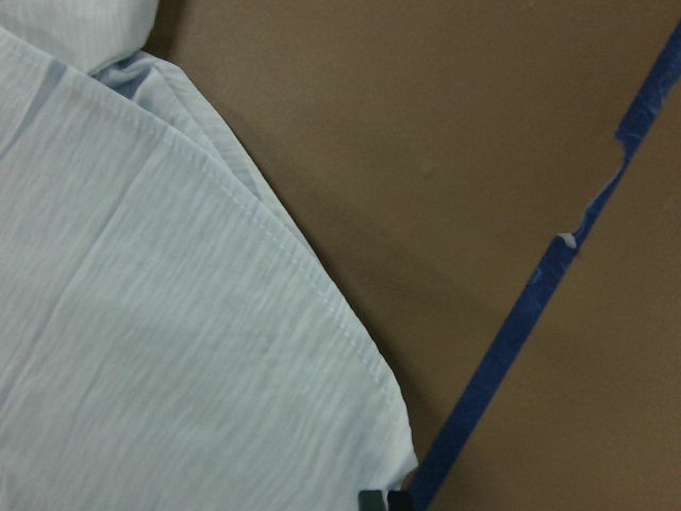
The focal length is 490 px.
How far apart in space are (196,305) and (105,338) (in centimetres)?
4.2

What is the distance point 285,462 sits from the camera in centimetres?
18.5

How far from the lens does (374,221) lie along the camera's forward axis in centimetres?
19.5

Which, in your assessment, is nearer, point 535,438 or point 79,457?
point 535,438

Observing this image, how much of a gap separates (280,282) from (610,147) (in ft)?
0.443

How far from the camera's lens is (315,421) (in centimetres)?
18.3

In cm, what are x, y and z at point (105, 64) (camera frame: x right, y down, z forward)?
(-10.3, -8.3, 21.5)

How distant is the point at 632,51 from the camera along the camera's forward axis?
18.5cm

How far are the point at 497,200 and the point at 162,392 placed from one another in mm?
153

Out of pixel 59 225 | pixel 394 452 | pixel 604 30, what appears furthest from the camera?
pixel 59 225

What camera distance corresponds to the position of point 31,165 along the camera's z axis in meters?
0.217

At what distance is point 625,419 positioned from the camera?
0.583 ft

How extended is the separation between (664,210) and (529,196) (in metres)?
0.048

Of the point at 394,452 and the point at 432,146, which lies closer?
the point at 394,452

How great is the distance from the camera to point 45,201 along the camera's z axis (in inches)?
8.42

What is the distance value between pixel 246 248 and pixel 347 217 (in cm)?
4.2

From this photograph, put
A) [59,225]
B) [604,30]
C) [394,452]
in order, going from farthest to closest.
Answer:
[59,225] > [604,30] > [394,452]

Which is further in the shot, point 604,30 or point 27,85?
point 27,85

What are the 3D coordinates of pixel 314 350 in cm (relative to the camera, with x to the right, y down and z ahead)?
(-1.0, 3.7, 18.6)

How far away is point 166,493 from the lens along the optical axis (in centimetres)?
19.7

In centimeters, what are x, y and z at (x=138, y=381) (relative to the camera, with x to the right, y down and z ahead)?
(-8.3, 5.2, 20.1)

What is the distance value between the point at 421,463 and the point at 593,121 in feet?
0.475

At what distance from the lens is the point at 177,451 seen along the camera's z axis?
0.197m
